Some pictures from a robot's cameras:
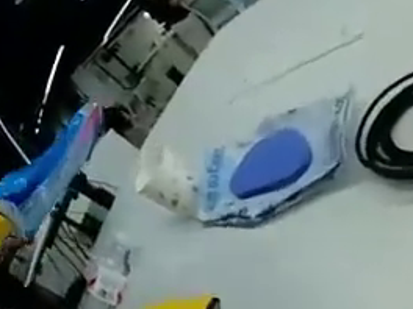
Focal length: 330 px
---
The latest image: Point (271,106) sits 447mm from the camera.
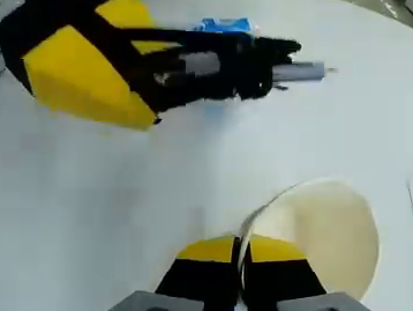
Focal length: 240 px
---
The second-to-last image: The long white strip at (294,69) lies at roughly 466mm from the camera.
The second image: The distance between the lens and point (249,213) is 199mm.
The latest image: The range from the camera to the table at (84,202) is 195mm.
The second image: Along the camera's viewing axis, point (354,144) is 234mm out.
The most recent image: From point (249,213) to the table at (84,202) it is 144mm.
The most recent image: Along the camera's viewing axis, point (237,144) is 229mm out.
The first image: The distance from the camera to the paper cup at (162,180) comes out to 407mm.
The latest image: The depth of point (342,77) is 283mm.
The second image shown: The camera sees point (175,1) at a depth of 349mm.
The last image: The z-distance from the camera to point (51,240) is 176mm.
